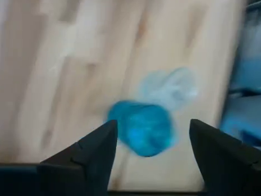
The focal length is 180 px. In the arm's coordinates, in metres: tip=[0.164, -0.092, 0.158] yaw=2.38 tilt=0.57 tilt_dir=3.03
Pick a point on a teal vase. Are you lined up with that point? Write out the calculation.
Teal vase: at (141, 127)
Where the gripper would land: (93, 107)
Error right in the picture ≈ 0.036 m
Error up in the picture ≈ -0.017 m
Picture right, in the arm's axes = (cos(yaw), sin(yaw)) = (cos(2.38), sin(2.38)) = (-0.724, 0.690)
Picture up, in the arm's axes = (-sin(yaw), cos(yaw)) = (-0.690, -0.724)
Move = error right × picture right + error up × picture up = 0.036 × (-0.724, 0.690) + (-0.017) × (-0.690, -0.724) = (-0.014, 0.037) m
Goal = tip + move = (0.164, -0.092) + (-0.014, 0.037) = (0.150, -0.055) m
Length of the move = √((-0.014)² + 0.037²) = 0.040 m
Lined up (within 0.02 m)? 0.040 ≥ 0.02, so no
